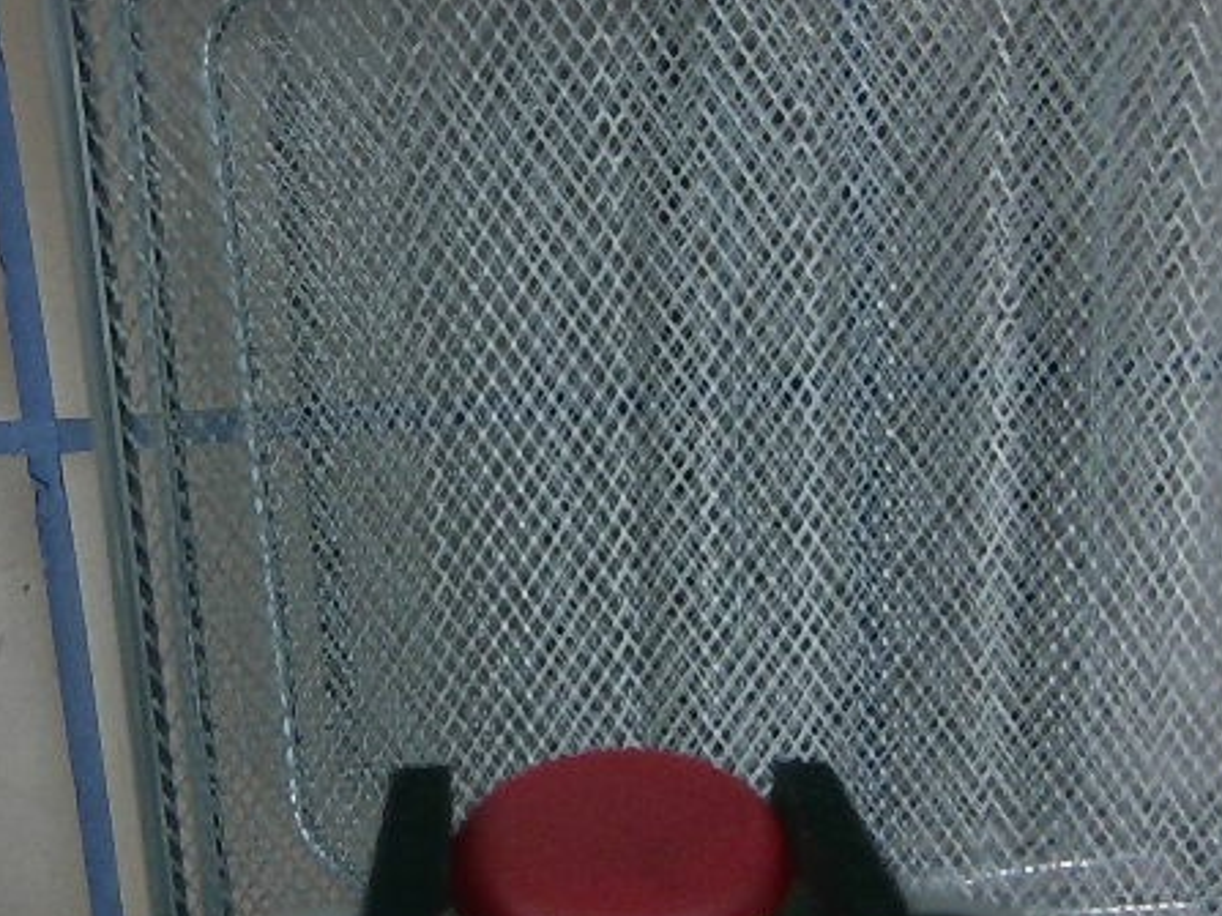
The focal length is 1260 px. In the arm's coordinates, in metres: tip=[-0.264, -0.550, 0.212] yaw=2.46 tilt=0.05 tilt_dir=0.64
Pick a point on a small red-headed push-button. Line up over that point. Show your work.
Small red-headed push-button: at (619, 865)
Where the gripper would land: (613, 849)
Offset right in the image ≈ -0.001 m
Offset up in the image ≈ 0.012 m
Image right, in the arm's axes = (cos(yaw), sin(yaw)) = (cos(2.46), sin(2.46)) = (-0.777, 0.630)
Image up, in the arm's axes = (-sin(yaw), cos(yaw)) = (-0.630, -0.777)
Move = offset right * image right + offset up * image up = -0.001 * (-0.777, 0.630) + 0.012 * (-0.630, -0.777) = (-0.007, -0.010) m
Target = tip + move = (-0.264, -0.550) + (-0.007, -0.010) = (-0.271, -0.560) m
Length of the move = sqrt((-0.007)^2 + (-0.010)^2) = 0.012 m
Already lined up (within 0.02 m)? 0.012 < 0.02, so yes
